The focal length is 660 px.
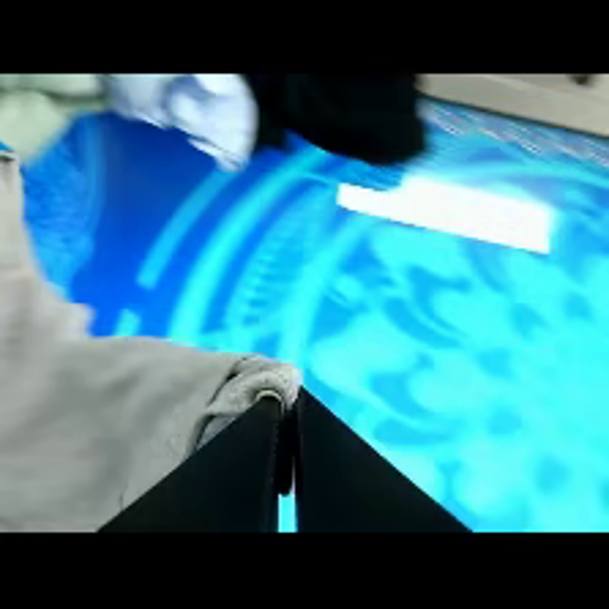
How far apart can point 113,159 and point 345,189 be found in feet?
0.627

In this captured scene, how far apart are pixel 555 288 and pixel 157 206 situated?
0.331 m

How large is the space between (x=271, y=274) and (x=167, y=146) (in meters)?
0.145

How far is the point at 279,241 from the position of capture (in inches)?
20.28

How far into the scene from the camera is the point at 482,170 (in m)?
0.602

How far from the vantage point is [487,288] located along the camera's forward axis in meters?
0.535

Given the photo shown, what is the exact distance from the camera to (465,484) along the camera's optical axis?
17.75 inches

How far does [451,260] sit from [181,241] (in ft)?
0.717

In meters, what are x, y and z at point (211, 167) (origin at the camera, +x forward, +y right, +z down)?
(0.537, -0.076, -0.112)

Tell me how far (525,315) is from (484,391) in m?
0.082

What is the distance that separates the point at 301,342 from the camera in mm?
476

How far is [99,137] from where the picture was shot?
0.530m

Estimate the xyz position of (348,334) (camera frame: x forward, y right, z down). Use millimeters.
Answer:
(487, 32, 22)

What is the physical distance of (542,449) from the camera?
0.474 meters

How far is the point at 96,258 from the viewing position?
476 mm

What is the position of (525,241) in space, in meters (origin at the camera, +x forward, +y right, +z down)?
(0.569, 0.189, -0.054)

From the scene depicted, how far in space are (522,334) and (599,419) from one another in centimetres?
8.2

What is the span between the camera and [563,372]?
509mm
